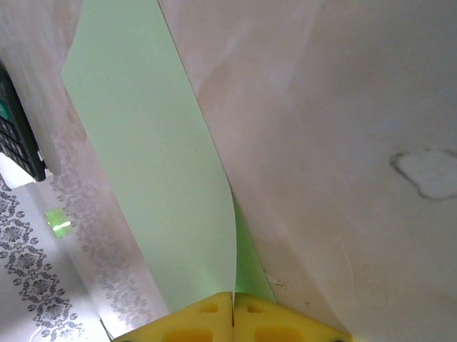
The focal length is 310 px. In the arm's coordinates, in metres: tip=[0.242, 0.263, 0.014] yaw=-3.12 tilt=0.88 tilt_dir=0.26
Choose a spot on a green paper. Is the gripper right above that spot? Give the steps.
Green paper: at (124, 78)
Where the gripper would land: (244, 299)
Error right in the image: about -0.055 m
Error up in the image: about 0.055 m
Image right, in the arm's axes = (cos(yaw), sin(yaw)) = (cos(-3.12), sin(-3.12)) = (-1.000, -0.022)
Image up, in the arm's axes = (-sin(yaw), cos(yaw)) = (0.022, -1.000)
Move = error right * image right + error up * image up = -0.055 * (-1.000, -0.022) + 0.055 * (0.022, -1.000) = (0.056, -0.054) m
New position = tip + move = (0.242, 0.263) + (0.056, -0.054) = (0.298, 0.209) m
Distance to move = sqrt(0.056^2 + (-0.054)^2) = 0.078 m
Lined up (within 0.02 m)? 0.078 >= 0.02, so no
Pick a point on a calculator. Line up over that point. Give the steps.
Calculator: at (4, 131)
Where the gripper would land: (244, 299)
Error right in the image: about -0.339 m
Error up in the image: about -0.055 m, after correcting for the viewing angle (in raw pixels, the point is above the landing spot)
Image right, in the arm's axes = (cos(yaw), sin(yaw)) = (cos(-3.12), sin(-3.12)) = (-1.000, -0.022)
Image up, in the arm's axes = (-sin(yaw), cos(yaw)) = (0.022, -1.000)
Move = error right * image right + error up * image up = -0.339 * (-1.000, -0.022) + (-0.055) * (0.022, -1.000) = (0.338, 0.062) m
New position = tip + move = (0.242, 0.263) + (0.338, 0.062) = (0.580, 0.325) m
Distance to move = sqrt(0.338^2 + 0.062^2) = 0.344 m
Lined up before the move (within 0.02 m)? 0.344 >= 0.02, so no
